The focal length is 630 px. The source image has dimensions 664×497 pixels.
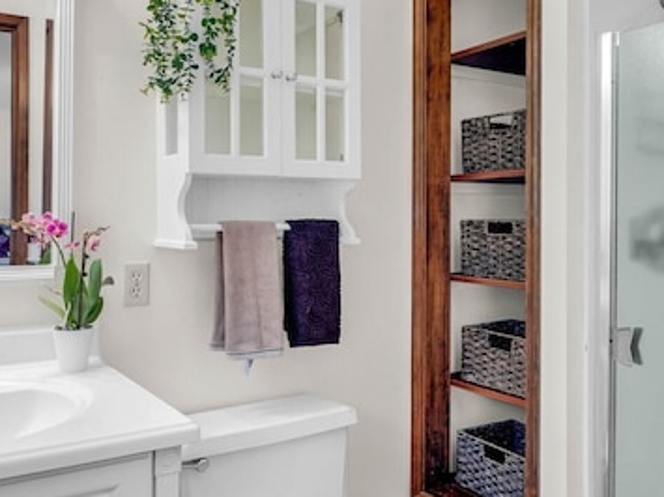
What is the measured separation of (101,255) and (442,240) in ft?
3.55

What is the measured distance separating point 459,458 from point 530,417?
1.44 ft

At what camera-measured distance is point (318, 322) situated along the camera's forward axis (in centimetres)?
171

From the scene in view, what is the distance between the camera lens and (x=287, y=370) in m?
1.86

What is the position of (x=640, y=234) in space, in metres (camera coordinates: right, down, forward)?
(0.71, -0.03, 1.61)

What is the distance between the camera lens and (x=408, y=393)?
2127 millimetres

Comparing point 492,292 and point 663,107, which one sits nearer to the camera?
point 663,107

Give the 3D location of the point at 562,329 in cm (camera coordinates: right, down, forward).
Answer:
(57, 21, 170)

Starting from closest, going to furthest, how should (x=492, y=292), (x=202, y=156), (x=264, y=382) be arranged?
1. (x=202, y=156)
2. (x=264, y=382)
3. (x=492, y=292)

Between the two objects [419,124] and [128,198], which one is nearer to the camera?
[128,198]

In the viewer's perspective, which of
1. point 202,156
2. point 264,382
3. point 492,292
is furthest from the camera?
point 492,292

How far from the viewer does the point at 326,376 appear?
76.4 inches

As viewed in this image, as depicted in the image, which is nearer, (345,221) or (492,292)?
(345,221)

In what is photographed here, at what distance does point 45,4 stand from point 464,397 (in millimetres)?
1725

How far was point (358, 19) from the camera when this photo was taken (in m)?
1.77

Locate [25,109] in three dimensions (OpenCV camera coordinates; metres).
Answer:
(-0.72, -0.33, 1.40)

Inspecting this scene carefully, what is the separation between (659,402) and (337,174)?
0.92 metres

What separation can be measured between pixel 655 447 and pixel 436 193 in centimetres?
90

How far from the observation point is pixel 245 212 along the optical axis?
5.67 feet

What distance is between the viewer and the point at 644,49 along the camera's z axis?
160 cm

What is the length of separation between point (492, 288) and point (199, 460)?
1.28m

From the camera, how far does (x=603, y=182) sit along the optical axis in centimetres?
167

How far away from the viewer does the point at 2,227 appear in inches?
53.9
